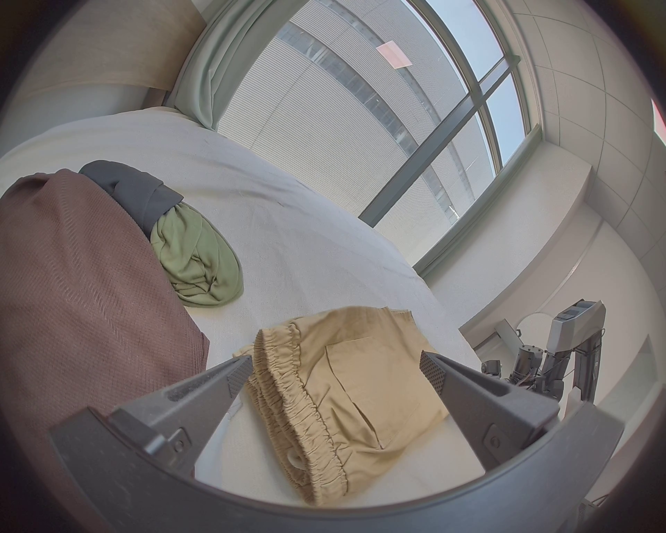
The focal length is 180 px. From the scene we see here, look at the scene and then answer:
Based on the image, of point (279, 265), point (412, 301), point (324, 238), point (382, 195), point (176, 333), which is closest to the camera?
point (176, 333)

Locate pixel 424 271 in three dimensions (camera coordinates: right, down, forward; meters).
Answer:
(1.076, 0.057, 1.980)

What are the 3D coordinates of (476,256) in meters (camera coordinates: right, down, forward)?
(1.571, -0.115, 1.644)

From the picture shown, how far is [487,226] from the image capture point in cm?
158.1

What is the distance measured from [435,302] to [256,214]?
1.077m

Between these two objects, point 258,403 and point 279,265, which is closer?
point 258,403

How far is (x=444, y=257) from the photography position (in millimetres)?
1849

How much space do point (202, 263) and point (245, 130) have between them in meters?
1.048

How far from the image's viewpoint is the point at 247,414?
0.109 meters

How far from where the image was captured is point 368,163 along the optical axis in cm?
119.9

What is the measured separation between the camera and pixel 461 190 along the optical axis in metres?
1.521

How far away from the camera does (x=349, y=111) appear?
2.974 feet

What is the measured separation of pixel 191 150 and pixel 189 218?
37.9 cm

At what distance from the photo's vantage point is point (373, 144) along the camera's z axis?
3.625 feet

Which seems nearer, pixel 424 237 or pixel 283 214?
pixel 283 214

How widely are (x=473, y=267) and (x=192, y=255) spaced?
2247mm

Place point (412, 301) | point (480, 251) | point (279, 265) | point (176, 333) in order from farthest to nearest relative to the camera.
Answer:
point (480, 251)
point (412, 301)
point (279, 265)
point (176, 333)

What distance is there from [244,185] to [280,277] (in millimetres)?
318

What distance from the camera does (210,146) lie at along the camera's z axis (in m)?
0.466

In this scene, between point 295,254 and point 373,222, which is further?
point 373,222

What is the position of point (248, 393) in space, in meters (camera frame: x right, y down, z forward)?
(-0.072, 0.106, 0.123)

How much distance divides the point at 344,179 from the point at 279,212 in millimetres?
953

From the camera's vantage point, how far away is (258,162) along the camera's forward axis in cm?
71.8
